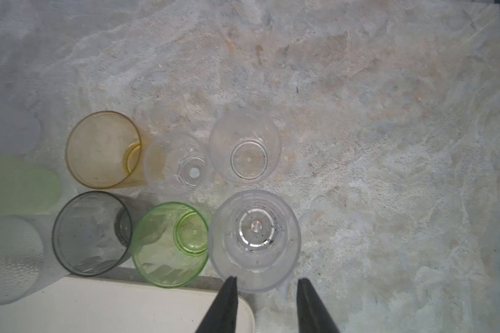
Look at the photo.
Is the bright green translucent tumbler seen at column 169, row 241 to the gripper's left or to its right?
Left.
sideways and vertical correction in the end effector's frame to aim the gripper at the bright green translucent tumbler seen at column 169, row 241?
4.6 in left, 4.0 in down.
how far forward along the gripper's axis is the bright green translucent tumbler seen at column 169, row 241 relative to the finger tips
5.3 in.
